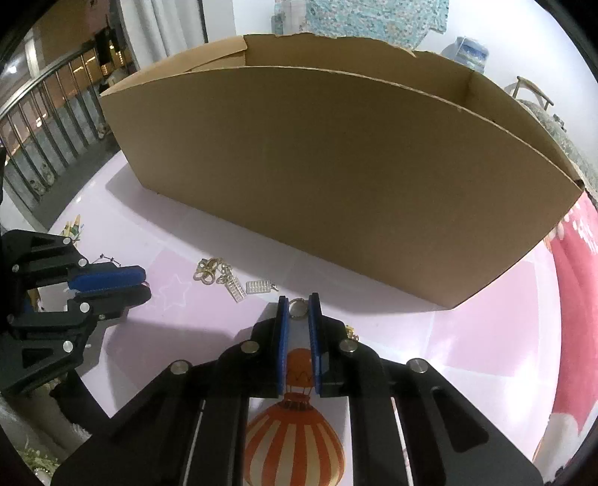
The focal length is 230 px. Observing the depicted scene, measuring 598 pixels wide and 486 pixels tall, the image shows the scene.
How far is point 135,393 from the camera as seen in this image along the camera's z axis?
97mm

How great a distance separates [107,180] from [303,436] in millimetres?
338

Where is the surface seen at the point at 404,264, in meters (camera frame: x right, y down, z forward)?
(0.056, 0.009, 0.110)

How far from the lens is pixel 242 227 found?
0.539 ft

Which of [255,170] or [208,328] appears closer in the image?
[255,170]

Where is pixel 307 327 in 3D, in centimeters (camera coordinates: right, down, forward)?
(0.6, 4.5, 12.4)

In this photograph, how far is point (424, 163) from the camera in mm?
61

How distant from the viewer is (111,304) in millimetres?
106

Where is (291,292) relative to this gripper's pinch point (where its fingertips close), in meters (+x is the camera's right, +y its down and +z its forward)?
(-0.004, -0.010, 0.008)

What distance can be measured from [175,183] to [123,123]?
0.221ft

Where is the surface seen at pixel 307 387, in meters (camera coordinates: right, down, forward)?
(0.006, 0.073, 0.105)

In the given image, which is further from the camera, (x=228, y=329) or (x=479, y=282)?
(x=228, y=329)

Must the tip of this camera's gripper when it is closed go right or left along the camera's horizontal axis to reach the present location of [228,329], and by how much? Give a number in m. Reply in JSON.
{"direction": "left", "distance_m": 0.041}

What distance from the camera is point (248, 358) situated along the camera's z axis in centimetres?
7.2

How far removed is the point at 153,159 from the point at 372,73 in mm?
238

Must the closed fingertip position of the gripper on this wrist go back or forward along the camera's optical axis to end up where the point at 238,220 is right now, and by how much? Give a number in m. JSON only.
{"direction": "forward", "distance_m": 0.029}

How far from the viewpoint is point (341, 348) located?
75mm

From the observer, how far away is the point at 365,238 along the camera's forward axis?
108 mm

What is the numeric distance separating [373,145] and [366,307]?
0.311ft

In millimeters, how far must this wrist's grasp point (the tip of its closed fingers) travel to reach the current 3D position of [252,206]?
67

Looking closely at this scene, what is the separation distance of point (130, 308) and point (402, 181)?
18.0cm

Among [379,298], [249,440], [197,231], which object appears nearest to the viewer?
[249,440]

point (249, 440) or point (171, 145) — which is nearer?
point (249, 440)

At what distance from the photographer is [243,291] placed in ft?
0.454

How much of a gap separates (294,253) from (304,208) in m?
0.047

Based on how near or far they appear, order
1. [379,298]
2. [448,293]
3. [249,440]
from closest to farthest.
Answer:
[249,440] → [448,293] → [379,298]

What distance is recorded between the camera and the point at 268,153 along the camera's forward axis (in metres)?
0.090
